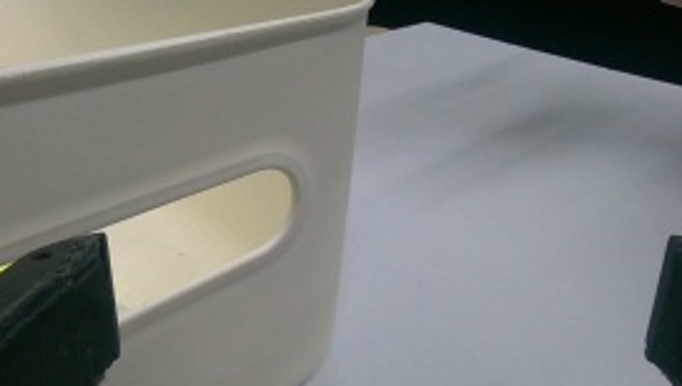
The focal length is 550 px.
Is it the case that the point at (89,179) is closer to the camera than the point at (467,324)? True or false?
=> true
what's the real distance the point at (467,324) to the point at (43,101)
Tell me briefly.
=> Best guess: 0.209 metres.
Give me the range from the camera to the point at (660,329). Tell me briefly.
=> I'd estimate 0.083 metres.
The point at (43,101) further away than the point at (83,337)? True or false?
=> true
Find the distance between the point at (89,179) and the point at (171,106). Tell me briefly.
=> It's about 0.023 metres.
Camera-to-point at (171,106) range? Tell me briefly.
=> The depth is 0.120 metres.
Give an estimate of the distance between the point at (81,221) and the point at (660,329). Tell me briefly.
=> Looks like 0.110 metres.
